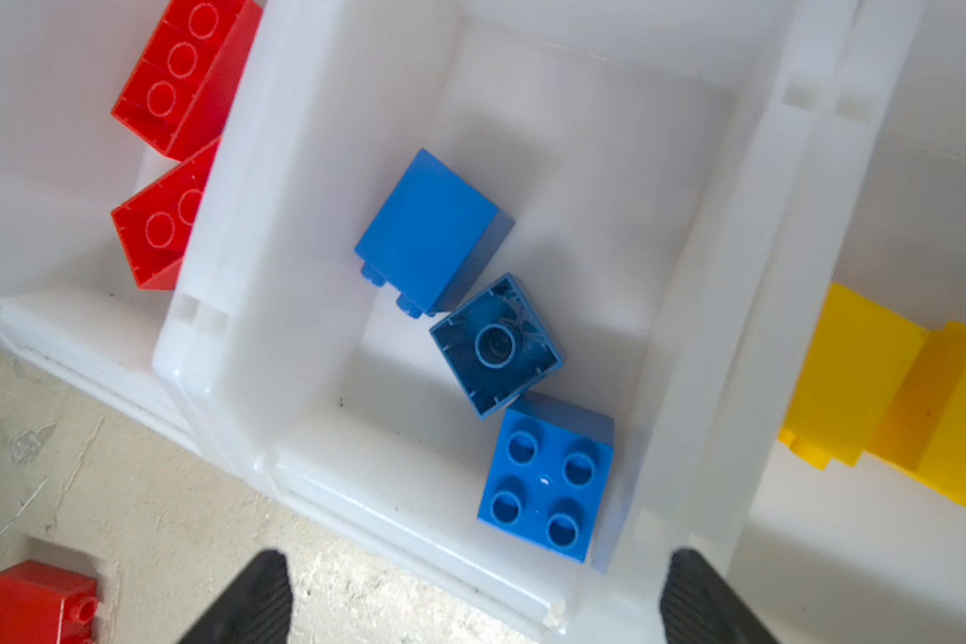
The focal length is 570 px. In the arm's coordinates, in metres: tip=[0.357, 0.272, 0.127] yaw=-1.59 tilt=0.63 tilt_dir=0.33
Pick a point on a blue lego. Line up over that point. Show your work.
Blue lego: pixel (500, 351)
Going straight down, the gripper lands at: (531, 485)
Gap right in the image ≈ -0.013 m
Gap up in the image ≈ 0.034 m
Image right, in the arm's axes = (cos(yaw), sin(yaw)) = (cos(-1.59), sin(-1.59)) = (-0.019, -1.000)
Image up, in the arm's axes = (-sin(yaw), cos(yaw)) = (1.000, -0.019)
Move = gap right * image right + gap up * image up = -0.013 * (-0.019, -1.000) + 0.034 * (1.000, -0.019) = (0.034, 0.012) m
Target = tip + move = (0.357, 0.272) + (0.034, 0.012) = (0.391, 0.284) m
Length of the move = sqrt(0.034^2 + 0.012^2) = 0.036 m
Lined up to begin with (within 0.02 m)? 0.036 >= 0.02, so no
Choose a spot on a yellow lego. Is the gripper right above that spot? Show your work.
Yellow lego: pixel (868, 344)
Going straight down, the gripper lands at: (531, 485)
Gap right in the image ≈ 0.087 m
Gap up in the image ≈ 0.036 m
Image right, in the arm's axes = (cos(yaw), sin(yaw)) = (cos(-1.59), sin(-1.59)) = (-0.019, -1.000)
Image up, in the arm's axes = (-sin(yaw), cos(yaw)) = (1.000, -0.019)
Move = gap right * image right + gap up * image up = 0.087 * (-0.019, -1.000) + 0.036 * (1.000, -0.019) = (0.034, -0.088) m
Target = tip + move = (0.357, 0.272) + (0.034, -0.088) = (0.391, 0.184) m
Length of the move = sqrt(0.034^2 + (-0.088)^2) = 0.094 m
Lined up (within 0.02 m)? 0.094 >= 0.02, so no
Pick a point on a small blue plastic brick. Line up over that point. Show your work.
Small blue plastic brick: pixel (432, 238)
Going straight down, the gripper lands at: (531, 485)
Gap right in the image ≈ -0.030 m
Gap up in the image ≈ 0.067 m
Image right, in the arm's axes = (cos(yaw), sin(yaw)) = (cos(-1.59), sin(-1.59)) = (-0.019, -1.000)
Image up, in the arm's axes = (-sin(yaw), cos(yaw)) = (1.000, -0.019)
Move = gap right * image right + gap up * image up = -0.030 * (-0.019, -1.000) + 0.067 * (1.000, -0.019) = (0.068, 0.029) m
Target = tip + move = (0.357, 0.272) + (0.068, 0.029) = (0.425, 0.301) m
Length of the move = sqrt(0.068^2 + 0.029^2) = 0.074 m
Lined up to begin with (within 0.02 m)? 0.074 >= 0.02, so no
